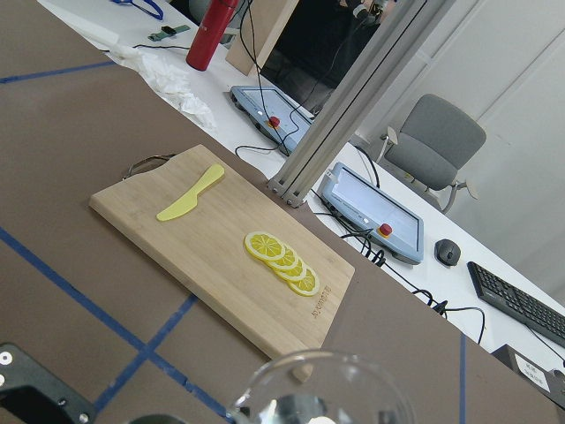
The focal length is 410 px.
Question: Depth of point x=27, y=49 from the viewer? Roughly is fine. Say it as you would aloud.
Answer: twenty-five inches

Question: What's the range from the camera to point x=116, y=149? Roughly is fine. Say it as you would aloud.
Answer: twenty-three inches

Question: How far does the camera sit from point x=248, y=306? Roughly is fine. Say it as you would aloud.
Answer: nineteen inches

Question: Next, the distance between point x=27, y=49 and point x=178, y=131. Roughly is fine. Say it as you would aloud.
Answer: ten inches

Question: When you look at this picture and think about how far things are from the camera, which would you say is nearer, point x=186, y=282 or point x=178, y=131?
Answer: point x=186, y=282

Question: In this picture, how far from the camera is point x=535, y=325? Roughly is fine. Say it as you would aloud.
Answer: forty-four inches

